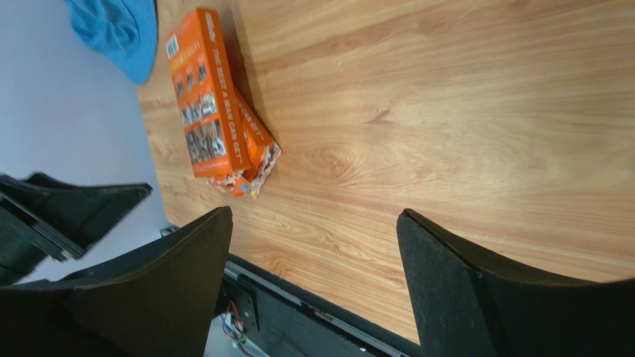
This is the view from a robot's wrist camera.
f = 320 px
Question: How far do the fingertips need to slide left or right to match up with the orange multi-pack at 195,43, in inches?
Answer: Left 5.0 in.

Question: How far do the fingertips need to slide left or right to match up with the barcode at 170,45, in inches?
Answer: Left 6.8 in.

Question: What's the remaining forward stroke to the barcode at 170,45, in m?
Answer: About 0.283 m.

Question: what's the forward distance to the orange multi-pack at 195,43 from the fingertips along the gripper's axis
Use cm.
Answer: About 24.4 cm.

